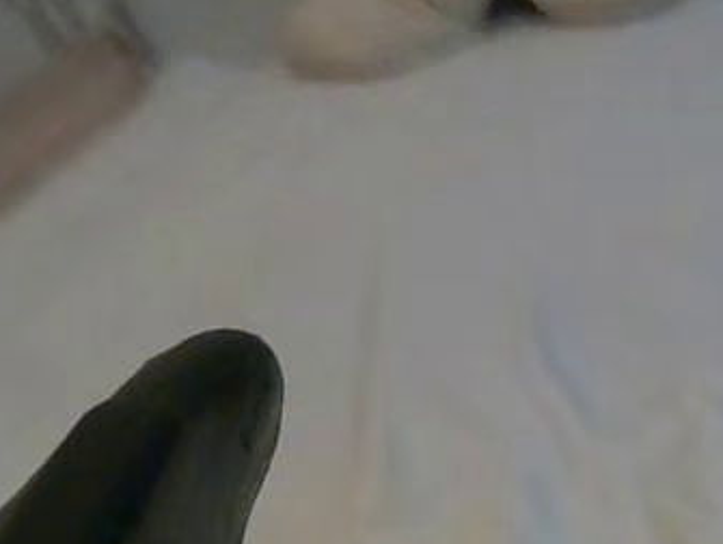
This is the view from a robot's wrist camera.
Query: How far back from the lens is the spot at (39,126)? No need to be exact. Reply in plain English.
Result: The depth of the spot at (39,126) is 103cm.
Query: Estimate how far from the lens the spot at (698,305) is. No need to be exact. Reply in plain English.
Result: In this image, the depth of the spot at (698,305) is roughly 45cm.
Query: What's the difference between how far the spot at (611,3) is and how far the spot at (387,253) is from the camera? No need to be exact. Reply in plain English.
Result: The front-to-back separation from the spot at (387,253) back to the spot at (611,3) is 33cm.
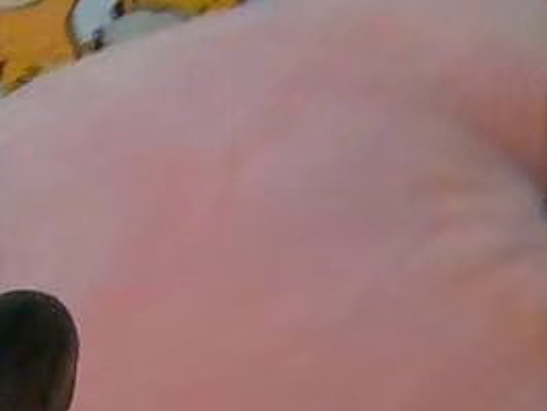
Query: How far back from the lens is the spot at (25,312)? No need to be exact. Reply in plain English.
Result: The depth of the spot at (25,312) is 9cm.
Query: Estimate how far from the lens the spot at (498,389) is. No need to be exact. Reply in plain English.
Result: In this image, the depth of the spot at (498,389) is roughly 20cm.
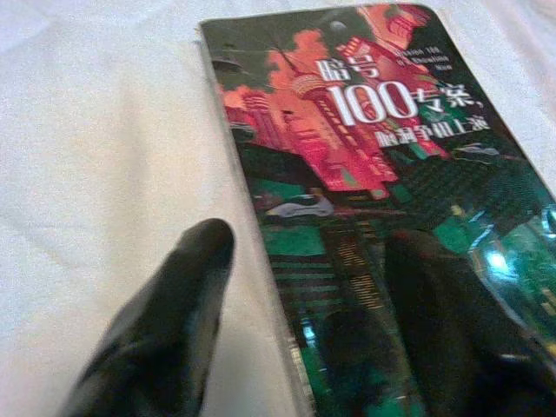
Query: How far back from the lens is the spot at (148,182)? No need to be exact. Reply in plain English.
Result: The depth of the spot at (148,182) is 14cm.
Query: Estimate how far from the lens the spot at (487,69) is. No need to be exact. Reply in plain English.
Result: In this image, the depth of the spot at (487,69) is roughly 22cm.
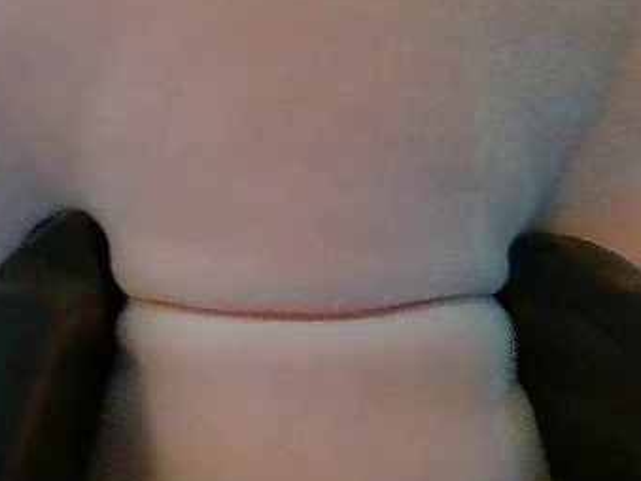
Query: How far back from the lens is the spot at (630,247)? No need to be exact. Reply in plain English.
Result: The depth of the spot at (630,247) is 9cm.
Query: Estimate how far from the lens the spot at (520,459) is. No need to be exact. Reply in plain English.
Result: In this image, the depth of the spot at (520,459) is roughly 9cm.
